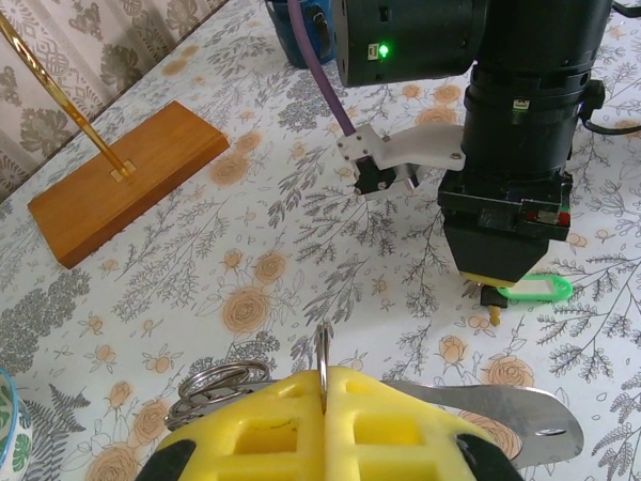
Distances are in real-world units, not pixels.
Find the distance between the spot at (x=10, y=175) and the spot at (x=354, y=308). Tell me briefly.
Around 49.2 cm.
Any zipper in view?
no
Less than 70 cm from the camera: is that where the spot at (x=248, y=311) is?
yes
The worktop located at (x=294, y=227) vs the spot at (x=428, y=359): is the first one farther from the camera? Answer "missing" if you can't see it.
yes
